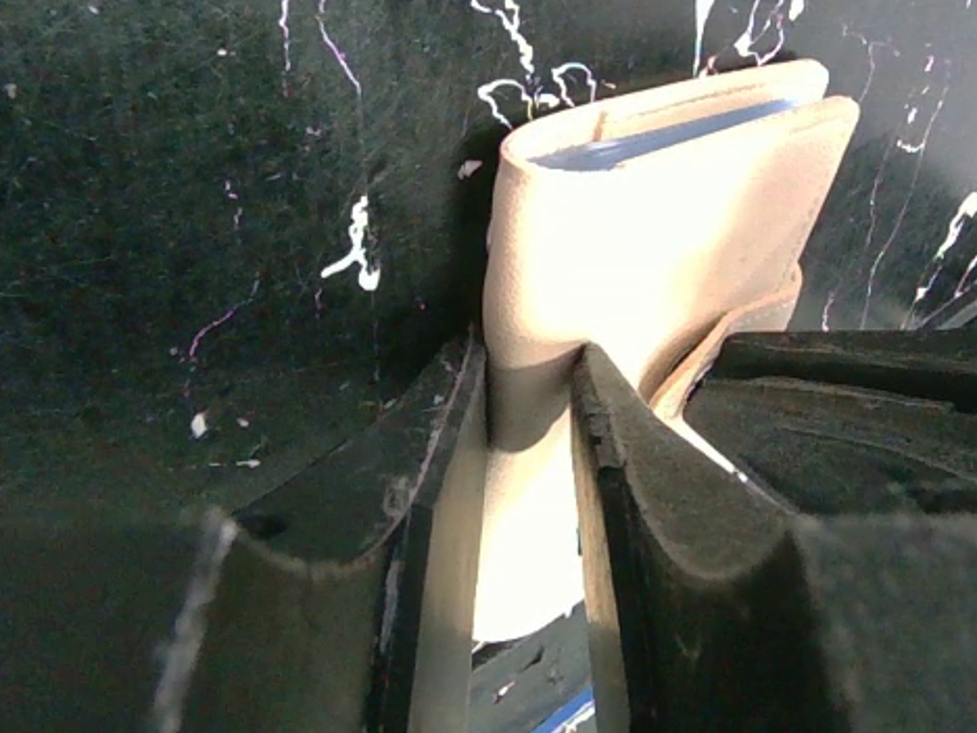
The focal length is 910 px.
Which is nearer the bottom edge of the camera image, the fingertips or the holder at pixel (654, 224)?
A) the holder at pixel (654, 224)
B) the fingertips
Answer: B)
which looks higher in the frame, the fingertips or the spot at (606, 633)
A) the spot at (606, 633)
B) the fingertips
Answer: B)
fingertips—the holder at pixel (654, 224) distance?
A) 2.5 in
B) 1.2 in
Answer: B)
